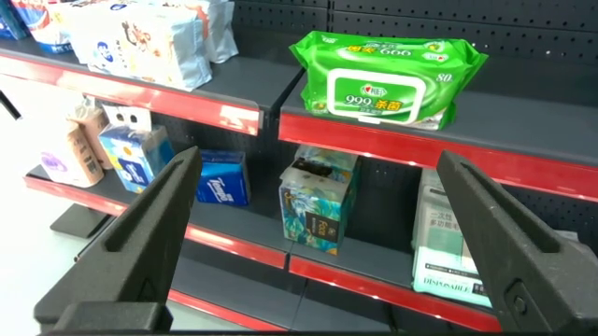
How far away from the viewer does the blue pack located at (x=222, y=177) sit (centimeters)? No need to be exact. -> Close to 84 centimeters.
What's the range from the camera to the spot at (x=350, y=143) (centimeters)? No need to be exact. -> The depth is 45 centimeters.
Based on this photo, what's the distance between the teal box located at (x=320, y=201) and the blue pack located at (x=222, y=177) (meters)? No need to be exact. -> approx 0.32 meters
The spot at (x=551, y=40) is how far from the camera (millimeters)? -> Roughly 552 millimeters from the viewpoint.
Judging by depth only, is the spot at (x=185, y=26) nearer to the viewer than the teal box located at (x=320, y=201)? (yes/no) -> yes
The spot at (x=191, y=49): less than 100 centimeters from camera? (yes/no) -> yes
